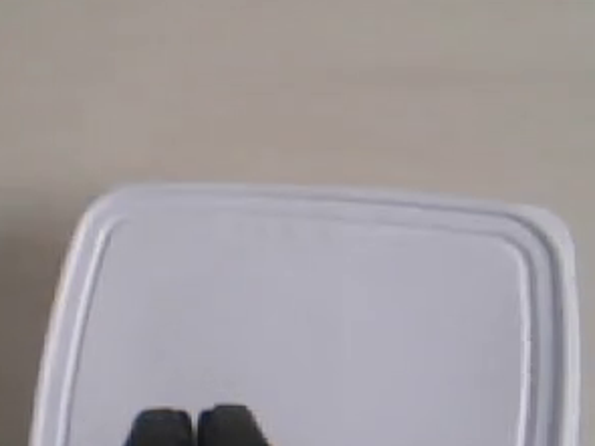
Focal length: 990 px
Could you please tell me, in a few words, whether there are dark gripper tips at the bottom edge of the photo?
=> Yes, there are.
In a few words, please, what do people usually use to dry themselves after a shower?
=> A bath towel
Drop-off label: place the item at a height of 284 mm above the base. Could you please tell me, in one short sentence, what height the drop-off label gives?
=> The label gives a height of 284 mm.
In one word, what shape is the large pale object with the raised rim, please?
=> Rectangular
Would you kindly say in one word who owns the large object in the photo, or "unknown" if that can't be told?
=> Unknown
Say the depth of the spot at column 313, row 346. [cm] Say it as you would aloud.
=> Thirty-five centimetres.
